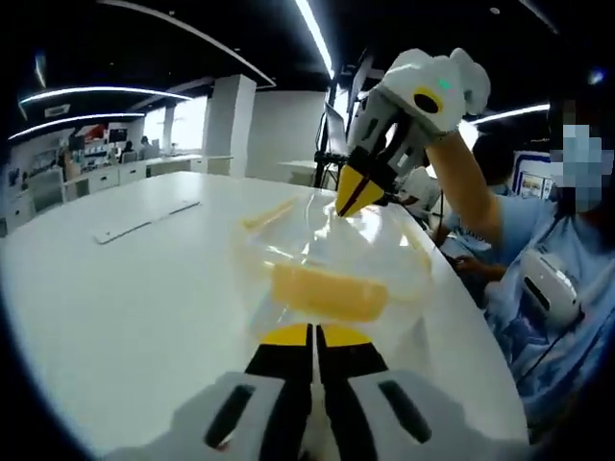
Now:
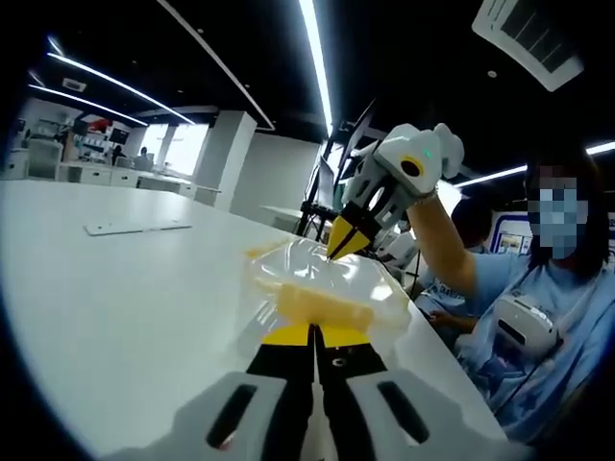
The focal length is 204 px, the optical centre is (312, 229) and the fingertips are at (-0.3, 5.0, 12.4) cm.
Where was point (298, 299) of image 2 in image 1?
[296, 282]
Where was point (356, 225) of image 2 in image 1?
[367, 174]
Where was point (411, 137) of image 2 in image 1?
[423, 65]
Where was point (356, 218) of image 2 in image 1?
[367, 165]
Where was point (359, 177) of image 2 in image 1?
[364, 115]
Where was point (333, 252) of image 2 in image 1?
[344, 207]
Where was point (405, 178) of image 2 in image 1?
[420, 114]
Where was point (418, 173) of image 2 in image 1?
[436, 109]
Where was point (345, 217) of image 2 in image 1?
[353, 166]
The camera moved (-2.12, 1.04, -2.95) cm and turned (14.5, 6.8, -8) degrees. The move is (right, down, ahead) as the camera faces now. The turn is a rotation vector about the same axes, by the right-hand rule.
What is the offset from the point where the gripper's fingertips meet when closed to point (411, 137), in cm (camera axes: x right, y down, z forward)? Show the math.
Match in image 1: (423, 65)
Lens distortion: too large to triangulate
Depth by eye ≈ 16.9 cm
Right of the camera ≈ 9.8 cm
Down from the camera ≈ -9.1 cm
Offset = (right, down, depth) - fingertips = (9.8, -9.1, 16.9) - (-0.3, 5.0, 12.4) = (10.1, -14.1, 4.5) cm
If I closed now, would that point be between the fingertips? no
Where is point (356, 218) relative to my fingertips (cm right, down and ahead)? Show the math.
Match in image 1: (367, 165)
Lens distortion: too large to triangulate
Depth by eye ≈ 22.6 cm
Right of the camera = (x - centre x) · depth / focal length = (356 - 312) · 22.6 / 204 = 4.9 cm
Down from the camera = (y - centre y) · depth / focal length = (218 - 229) · 22.6 / 204 = -1.2 cm
Offset = (right, down, depth) - fingertips = (4.9, -1.2, 22.6) - (-0.3, 5.0, 12.4) = (5.2, -6.2, 10.2) cm
If I closed now, would that point be between the fingertips? no
